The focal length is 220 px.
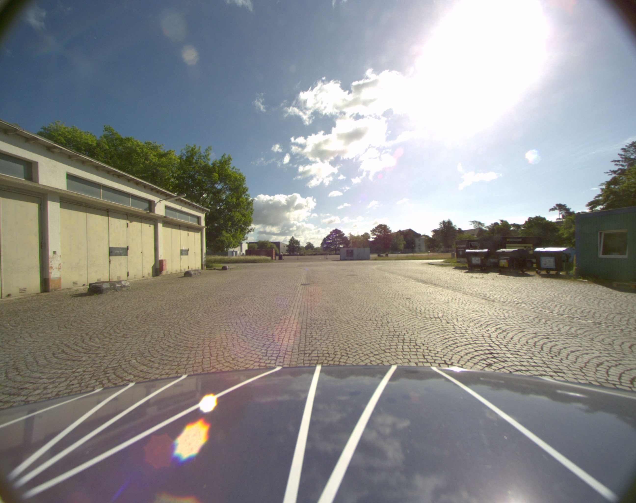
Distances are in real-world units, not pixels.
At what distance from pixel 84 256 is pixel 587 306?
1852 cm

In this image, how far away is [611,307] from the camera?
627cm

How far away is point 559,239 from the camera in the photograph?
60.0 m

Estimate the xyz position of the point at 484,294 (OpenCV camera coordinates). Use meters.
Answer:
(6.44, 1.57, 8.71)

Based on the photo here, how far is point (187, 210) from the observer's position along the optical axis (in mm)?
17786

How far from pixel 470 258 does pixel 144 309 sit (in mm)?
18189

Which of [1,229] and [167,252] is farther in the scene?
[167,252]

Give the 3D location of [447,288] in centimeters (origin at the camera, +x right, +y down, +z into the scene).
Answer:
(587, 159, 1026)

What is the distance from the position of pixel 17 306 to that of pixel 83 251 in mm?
3595

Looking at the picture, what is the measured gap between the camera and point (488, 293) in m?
8.94

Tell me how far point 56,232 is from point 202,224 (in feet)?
38.5

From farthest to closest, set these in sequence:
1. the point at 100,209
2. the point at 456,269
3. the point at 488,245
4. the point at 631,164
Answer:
the point at 631,164 > the point at 456,269 > the point at 488,245 > the point at 100,209

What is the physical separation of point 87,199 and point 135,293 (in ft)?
16.6

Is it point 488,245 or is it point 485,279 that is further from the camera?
point 488,245

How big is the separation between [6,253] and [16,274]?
2.40 ft

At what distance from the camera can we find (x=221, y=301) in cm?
776

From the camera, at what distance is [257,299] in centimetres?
817

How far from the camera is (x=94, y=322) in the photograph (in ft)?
17.7

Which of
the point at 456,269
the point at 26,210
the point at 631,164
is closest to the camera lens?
the point at 26,210

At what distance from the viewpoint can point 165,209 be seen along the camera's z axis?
15494 millimetres

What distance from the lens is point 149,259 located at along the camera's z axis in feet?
45.4

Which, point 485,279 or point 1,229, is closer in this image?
point 1,229

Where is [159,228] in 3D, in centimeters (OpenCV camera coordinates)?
(-1038, -168, 1455)
